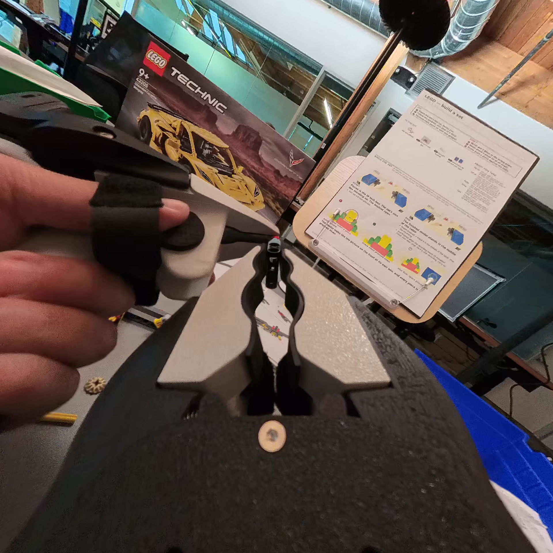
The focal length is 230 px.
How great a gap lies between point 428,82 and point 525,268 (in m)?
2.854

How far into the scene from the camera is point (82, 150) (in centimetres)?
9.6

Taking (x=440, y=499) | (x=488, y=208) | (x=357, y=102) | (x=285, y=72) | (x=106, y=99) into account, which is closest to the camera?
(x=440, y=499)

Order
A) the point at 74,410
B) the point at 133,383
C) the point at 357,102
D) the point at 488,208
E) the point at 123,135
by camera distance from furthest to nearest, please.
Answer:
1. the point at 357,102
2. the point at 488,208
3. the point at 74,410
4. the point at 123,135
5. the point at 133,383

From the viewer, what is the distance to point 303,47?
11.045 ft

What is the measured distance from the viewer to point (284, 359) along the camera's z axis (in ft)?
1.013

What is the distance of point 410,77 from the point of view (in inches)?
118.78

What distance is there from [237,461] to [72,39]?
3.256m

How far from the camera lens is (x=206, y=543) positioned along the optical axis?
0.037 m

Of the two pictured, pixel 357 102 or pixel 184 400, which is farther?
pixel 357 102

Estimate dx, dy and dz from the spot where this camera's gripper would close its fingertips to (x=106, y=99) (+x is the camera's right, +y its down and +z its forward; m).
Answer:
(-0.736, -0.749, 0.851)

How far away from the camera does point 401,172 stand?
19.55 inches

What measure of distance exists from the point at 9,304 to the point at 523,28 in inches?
173.77

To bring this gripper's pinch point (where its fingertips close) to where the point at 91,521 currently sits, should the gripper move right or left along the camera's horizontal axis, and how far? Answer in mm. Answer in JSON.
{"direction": "left", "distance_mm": 30}

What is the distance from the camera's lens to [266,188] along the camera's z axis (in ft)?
1.665

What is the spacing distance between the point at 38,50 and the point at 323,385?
1861 mm

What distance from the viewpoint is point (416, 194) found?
1.596ft

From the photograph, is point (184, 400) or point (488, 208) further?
point (488, 208)

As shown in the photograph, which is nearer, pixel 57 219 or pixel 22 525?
pixel 57 219

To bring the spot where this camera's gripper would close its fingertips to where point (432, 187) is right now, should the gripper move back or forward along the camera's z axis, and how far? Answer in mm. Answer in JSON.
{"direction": "forward", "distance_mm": 335}

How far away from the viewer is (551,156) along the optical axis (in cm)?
277.3

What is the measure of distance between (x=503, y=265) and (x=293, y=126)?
3840 millimetres

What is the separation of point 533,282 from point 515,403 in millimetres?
1754

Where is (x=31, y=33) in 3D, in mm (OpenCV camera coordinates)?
(-1093, -1084, 1035)

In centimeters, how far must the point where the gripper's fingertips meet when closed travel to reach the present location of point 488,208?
55.2

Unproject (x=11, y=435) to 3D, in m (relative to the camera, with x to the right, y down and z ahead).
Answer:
(-0.154, 0.093, 0.135)

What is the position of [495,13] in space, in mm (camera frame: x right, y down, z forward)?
(2322, -2786, 2457)
